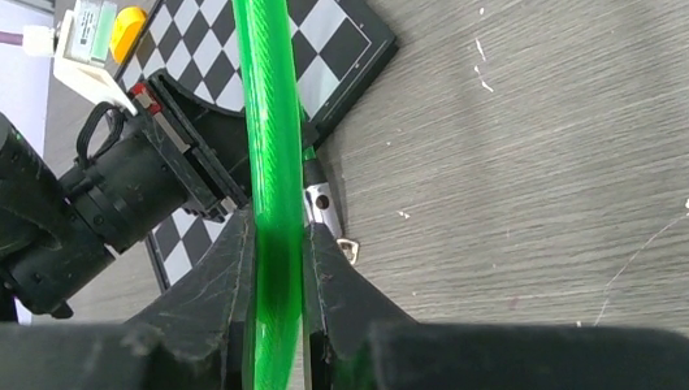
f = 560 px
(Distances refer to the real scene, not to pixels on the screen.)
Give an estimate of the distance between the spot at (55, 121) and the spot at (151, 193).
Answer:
Roughly 0.607 m in a straight line.
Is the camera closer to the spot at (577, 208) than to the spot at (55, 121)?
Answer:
Yes
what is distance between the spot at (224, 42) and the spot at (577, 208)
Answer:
Estimated: 0.339 m.
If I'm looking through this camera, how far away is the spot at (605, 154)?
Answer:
The spot at (605, 154) sits about 0.298 m away.
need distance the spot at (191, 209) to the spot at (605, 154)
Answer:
It's about 0.242 m.
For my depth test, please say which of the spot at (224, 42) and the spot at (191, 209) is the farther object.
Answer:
My answer is the spot at (224, 42).
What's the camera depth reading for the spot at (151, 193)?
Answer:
It's roughly 0.322 m from the lens.
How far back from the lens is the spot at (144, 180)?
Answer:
Roughly 0.319 m.
